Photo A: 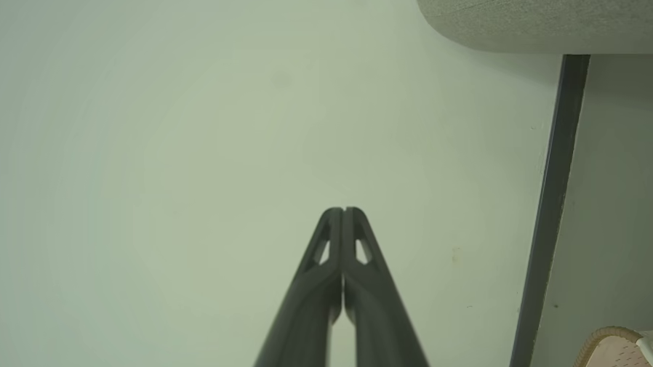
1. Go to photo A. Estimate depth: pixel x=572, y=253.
The depth is 62 cm.
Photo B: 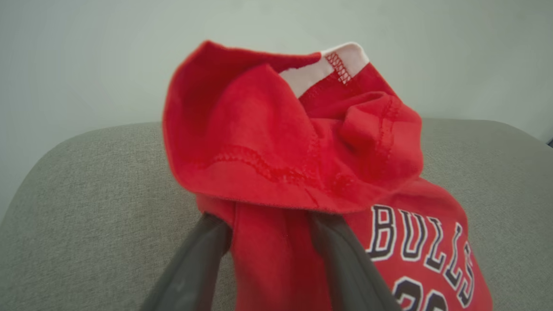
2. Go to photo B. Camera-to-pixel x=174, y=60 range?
The depth is 31 cm.
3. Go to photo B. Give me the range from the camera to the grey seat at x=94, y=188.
Maybe 17 cm.
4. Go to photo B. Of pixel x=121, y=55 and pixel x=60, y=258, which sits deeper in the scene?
Looks like pixel x=121, y=55.
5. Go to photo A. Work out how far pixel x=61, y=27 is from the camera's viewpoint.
Roughly 51 cm.
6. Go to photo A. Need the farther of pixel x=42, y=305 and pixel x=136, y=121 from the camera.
Probably pixel x=42, y=305.
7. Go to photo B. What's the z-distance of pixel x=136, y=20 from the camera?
Estimated at 27 cm.
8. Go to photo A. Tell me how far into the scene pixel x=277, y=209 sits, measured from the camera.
That's 62 cm.
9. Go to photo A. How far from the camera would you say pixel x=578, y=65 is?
It's about 56 cm away.
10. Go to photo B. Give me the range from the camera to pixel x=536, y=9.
Maybe 42 cm.
